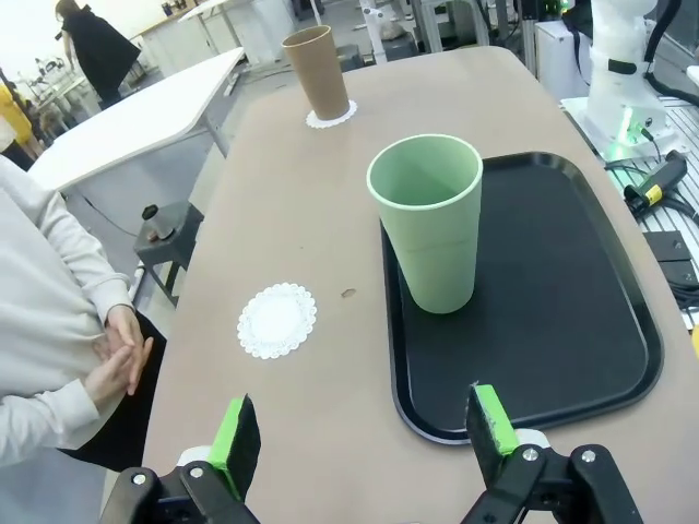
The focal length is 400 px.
[INFO] the bare coaster near (276,321) range from camera (mm): 438
[INFO] farther of pixel (154,211) and pixel (613,25): pixel (154,211)
[INFO] pixel (293,169) camera distance (mm): 612
[INFO] pixel (79,335) camera distance (mm): 512
[INFO] depth to pixel (9,305) (mm): 406
[INFO] depth at pixel (280,26) (mm): 3521
[INFO] pixel (613,25) to the bare coaster near (276,321) dist (mm): 745
